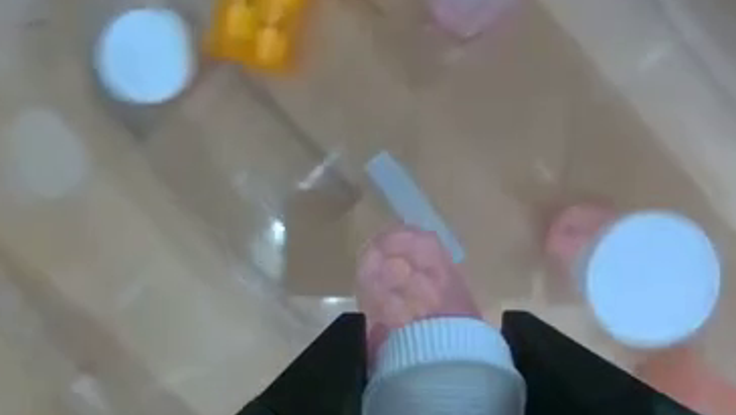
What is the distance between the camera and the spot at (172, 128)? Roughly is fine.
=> 20 centimeters.
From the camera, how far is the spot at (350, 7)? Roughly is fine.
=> 19 centimeters.
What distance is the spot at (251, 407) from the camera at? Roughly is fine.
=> 7 centimeters.
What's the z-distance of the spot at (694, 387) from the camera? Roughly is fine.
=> 19 centimeters.
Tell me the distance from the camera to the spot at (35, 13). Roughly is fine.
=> 20 centimeters.
